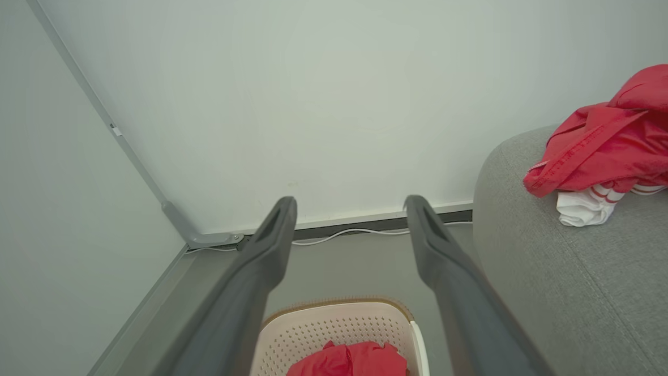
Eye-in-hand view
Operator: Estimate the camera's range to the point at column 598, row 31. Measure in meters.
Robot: 0.467 m.
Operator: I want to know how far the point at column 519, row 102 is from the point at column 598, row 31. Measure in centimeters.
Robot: 16.9 cm.
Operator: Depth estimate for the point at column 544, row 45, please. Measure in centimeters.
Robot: 49.6 cm.
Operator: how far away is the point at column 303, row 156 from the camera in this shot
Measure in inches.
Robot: 27.8 in.
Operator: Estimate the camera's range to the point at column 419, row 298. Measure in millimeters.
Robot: 586 mm.
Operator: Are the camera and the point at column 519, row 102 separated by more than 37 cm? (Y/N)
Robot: Y.
